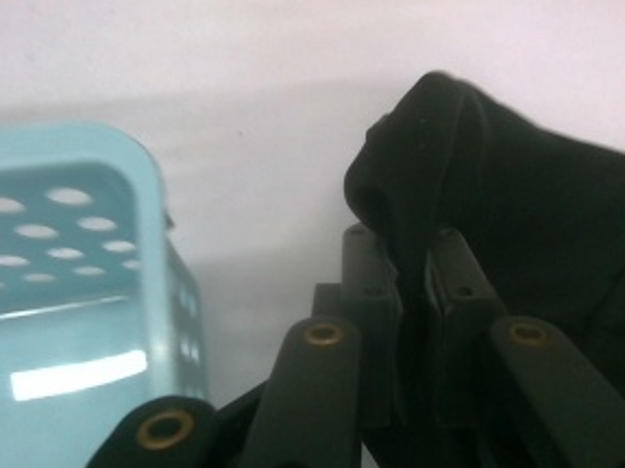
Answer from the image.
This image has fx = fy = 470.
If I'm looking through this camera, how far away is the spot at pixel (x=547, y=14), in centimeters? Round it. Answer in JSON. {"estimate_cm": 23}
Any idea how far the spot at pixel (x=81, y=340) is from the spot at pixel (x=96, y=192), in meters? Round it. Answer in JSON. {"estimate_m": 0.08}
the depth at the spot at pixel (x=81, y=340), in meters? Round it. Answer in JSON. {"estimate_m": 0.17}
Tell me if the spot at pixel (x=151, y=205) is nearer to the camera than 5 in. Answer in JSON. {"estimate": true}
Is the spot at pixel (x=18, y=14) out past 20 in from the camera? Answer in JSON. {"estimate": false}
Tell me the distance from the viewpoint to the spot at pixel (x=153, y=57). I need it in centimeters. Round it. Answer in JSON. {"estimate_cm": 21}
